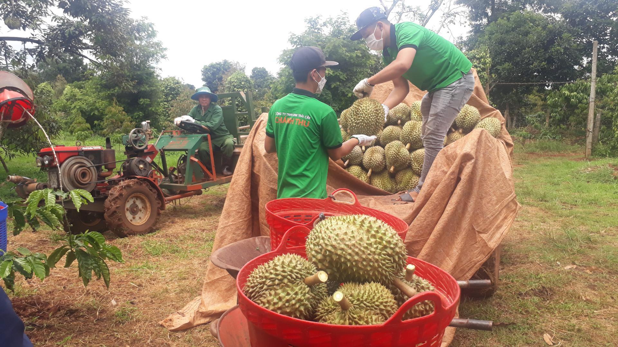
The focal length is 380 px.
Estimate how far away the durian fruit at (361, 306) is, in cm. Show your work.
Endpoints: (316, 309), (398, 307)
True size: about 25.0 cm
Apparent size = sqrt((398 - 316)^2 + (309 - 307)^2) = 82 px
Depth = focal length * true size / apparent size = 380 * 25.0 / 82 = 115.9 cm
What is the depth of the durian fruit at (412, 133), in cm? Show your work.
Endpoints: (411, 120), (411, 150)
True size: about 32.2 cm
Apparent size = 150 - 120 = 30 px
Depth = focal length * true size / apparent size = 380 * 32.2 / 30 = 407.9 cm
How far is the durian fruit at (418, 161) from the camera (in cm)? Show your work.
Endpoints: (419, 148), (418, 175)
True size: about 27.7 cm
Apparent size = sqrt((419 - 418)^2 + (175 - 148)^2) = 27 px
Depth = focal length * true size / apparent size = 380 * 27.7 / 27 = 389.9 cm
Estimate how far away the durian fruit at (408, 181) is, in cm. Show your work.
Endpoints: (407, 167), (407, 190)
True size: about 23.2 cm
Apparent size = 190 - 167 = 23 px
Depth = focal length * true size / apparent size = 380 * 23.2 / 23 = 383.3 cm
